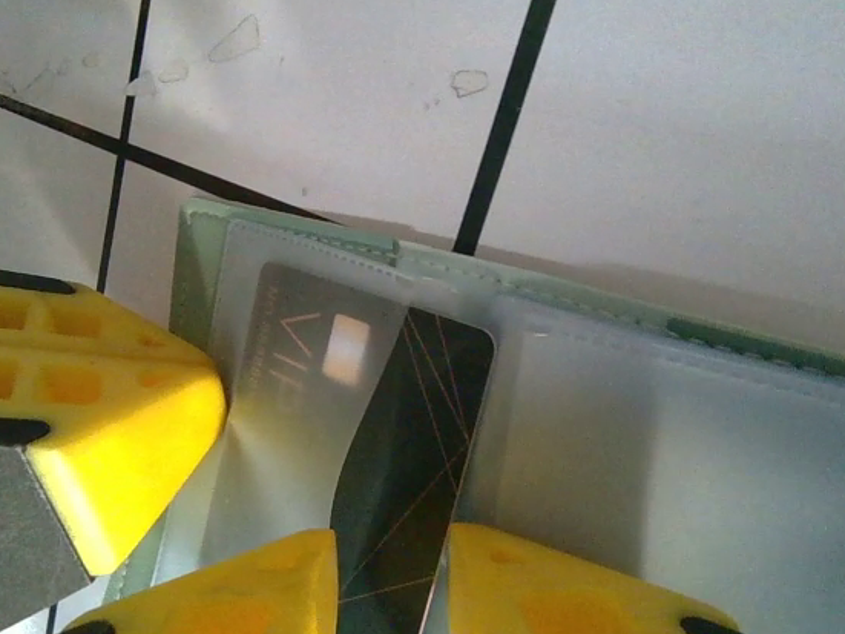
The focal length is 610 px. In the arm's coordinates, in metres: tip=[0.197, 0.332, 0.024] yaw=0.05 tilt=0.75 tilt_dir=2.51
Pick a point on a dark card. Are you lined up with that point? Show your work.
Dark card: pixel (416, 452)
Spot straight below the gripper: (423, 540)
Error right in the image: about -0.001 m
Error up in the image: about 0.014 m
Image right, in the arm's axes = (cos(yaw), sin(yaw)) = (cos(0.05), sin(0.05)) = (0.999, 0.050)
Image up, in the arm's axes = (-sin(yaw), cos(yaw)) = (-0.050, 0.999)
Move = error right * image right + error up * image up = -0.001 * (0.999, 0.050) + 0.014 * (-0.050, 0.999) = (-0.002, 0.014) m
New position = tip + move = (0.197, 0.332) + (-0.002, 0.014) = (0.195, 0.346) m
Length of the move = sqrt((-0.002)^2 + 0.014^2) = 0.014 m
Lined up (within 0.02 m)? 0.014 < 0.02, so yes
